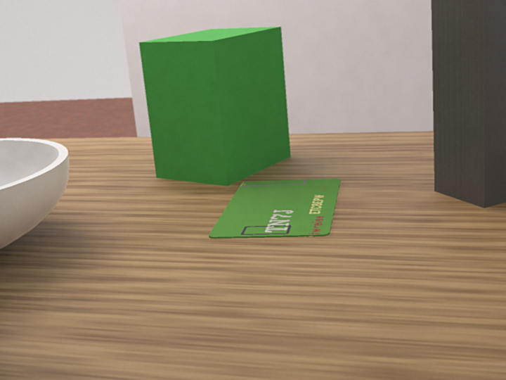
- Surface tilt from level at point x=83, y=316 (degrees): 0 deg
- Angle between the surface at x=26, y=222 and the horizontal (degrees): 51 deg
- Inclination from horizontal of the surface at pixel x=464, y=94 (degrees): 90 deg
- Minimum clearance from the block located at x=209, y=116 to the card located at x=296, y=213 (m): 0.006 m
